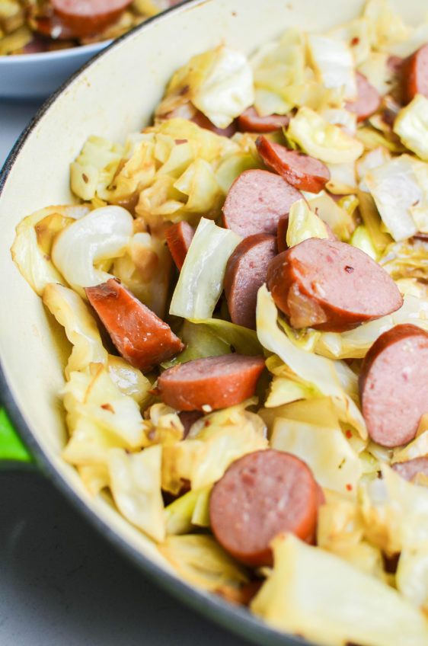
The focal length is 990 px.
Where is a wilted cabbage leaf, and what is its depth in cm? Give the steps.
Location: (203, 271)
Endpoints: (186, 318), (218, 226)
Apparent size = sqrt((218 - 186)^2 + (318 - 226)^2) = 97 px
True size: about 3.1 cm
Depth = focal length * true size / apparent size = 990 * 3.1 / 97 = 31.6 cm
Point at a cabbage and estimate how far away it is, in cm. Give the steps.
Location: (310, 364)
Endpoints: (257, 309), (366, 436)
Apparent size = sqrt((366 - 257)^2 + (436 - 309)^2) = 167 px
True size: about 4.9 cm
Depth = focal length * true size / apparent size = 990 * 4.9 / 167 = 29.0 cm
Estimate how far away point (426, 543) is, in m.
0.26
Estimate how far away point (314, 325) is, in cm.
29.6
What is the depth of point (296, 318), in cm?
29.2
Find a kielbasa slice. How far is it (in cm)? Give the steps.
Location: (330, 285)
Endpoints: (267, 274), (401, 299)
Apparent size = sqrt((401 - 267)^2 + (299 - 274)^2) = 136 px
True size: about 4.1 cm
Depth = focal length * true size / apparent size = 990 * 4.1 / 136 = 29.8 cm
